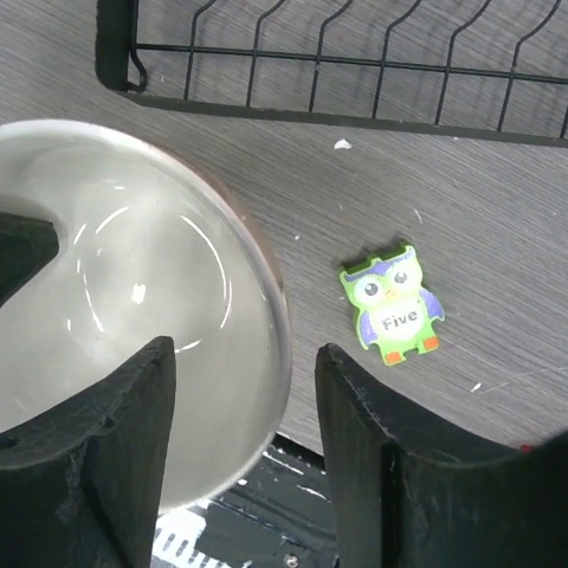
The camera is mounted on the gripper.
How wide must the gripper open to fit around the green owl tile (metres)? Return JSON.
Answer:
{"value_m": 0.049}
